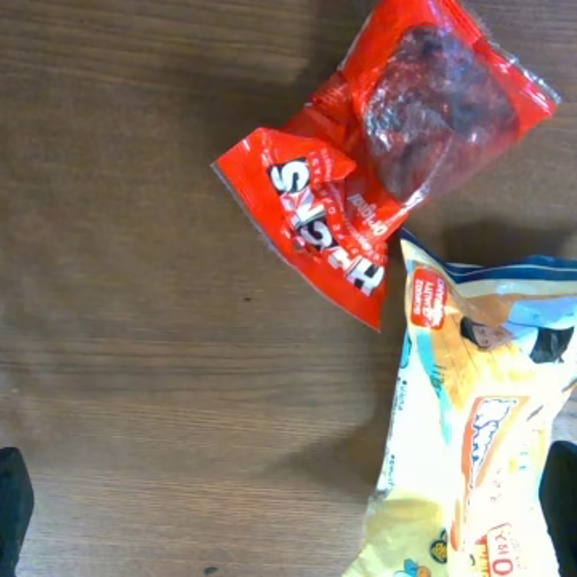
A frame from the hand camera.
**What lateral offset do the fingertips have to make up to be aligned with the yellow snack bag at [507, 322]?**
10 centimeters right

**What lateral offset do the fingertips have to make up to be aligned with the red snack packet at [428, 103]?**
6 centimeters right

**Would moving the gripper 8.3 centimeters in its pointing direction leave it still before the red snack packet? Write 1 for yes and 0 for no.**
1

**What's the image-vertical offset of the red snack packet from the gripper's line in the wrist camera?**
4 centimeters up

